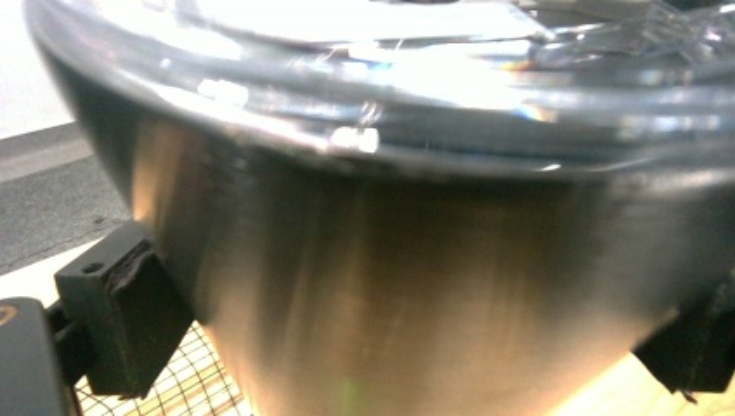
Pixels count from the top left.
(1) I want to know how far the surface at (47, 200) is from the camera.
a: 125.1 cm
b: 81.2 cm
Solution: a
(2) Where along the depth axis is the surface at (70, 227), counting from the camera?
a: 483.7 cm
b: 237.6 cm
c: 116.7 cm
Solution: c
(3) Find out if the surface at (182, 392) is farther than 20 cm from the camera
a: Yes
b: No
Solution: a
(4) What's the range from the camera to the surface at (16, 188)?
a: 62.3 cm
b: 128.9 cm
Solution: b
(5) For the log: distance between the surface at (191, 378) and the surface at (16, 188)?
a: 301.8 cm
b: 602.6 cm
c: 75.7 cm
d: 151.1 cm
Solution: d
(6) what is distance of the surface at (191, 378) to the camera
a: 25.9 cm
b: 15.6 cm
c: 71.2 cm
d: 42.9 cm
Solution: a
(7) Range to the surface at (205, 385)?
a: 44.0 cm
b: 25.7 cm
c: 75.3 cm
d: 15.0 cm
Solution: b
